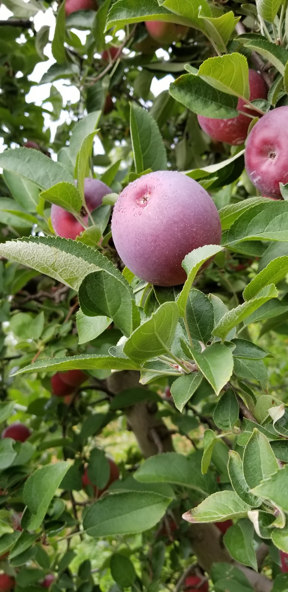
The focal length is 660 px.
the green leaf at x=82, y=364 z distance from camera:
15.4 in
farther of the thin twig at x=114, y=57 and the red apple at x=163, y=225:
the thin twig
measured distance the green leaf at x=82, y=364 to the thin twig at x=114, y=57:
19.9 in
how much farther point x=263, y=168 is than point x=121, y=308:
5.0 in
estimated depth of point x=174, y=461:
25.5 in
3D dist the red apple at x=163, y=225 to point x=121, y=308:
2.9 in
